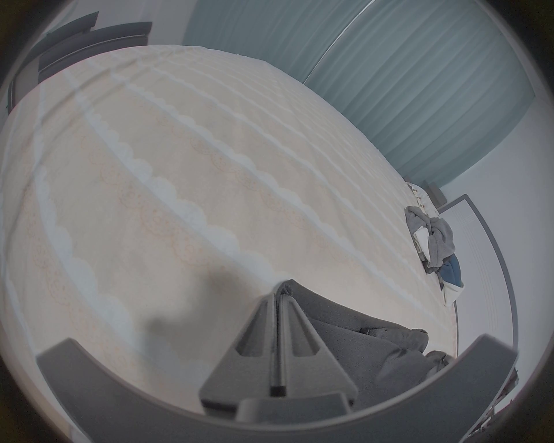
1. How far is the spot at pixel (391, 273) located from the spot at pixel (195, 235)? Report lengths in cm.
About 26.6 centimeters.
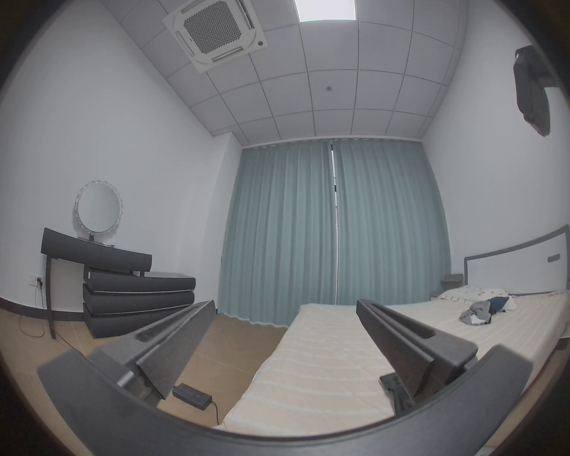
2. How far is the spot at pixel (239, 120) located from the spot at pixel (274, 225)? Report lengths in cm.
About 176.7 centimeters.
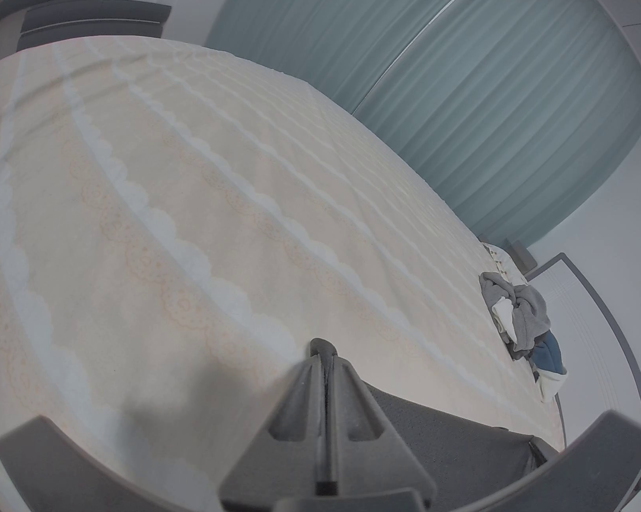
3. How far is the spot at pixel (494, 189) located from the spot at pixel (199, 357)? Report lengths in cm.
About 174.0 centimeters.
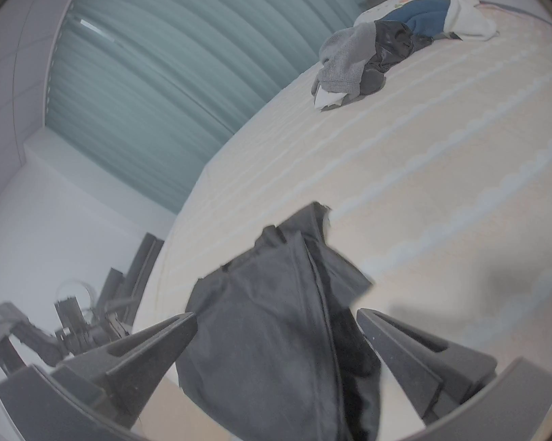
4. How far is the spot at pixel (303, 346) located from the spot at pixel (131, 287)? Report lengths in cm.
About 241.4 centimeters.
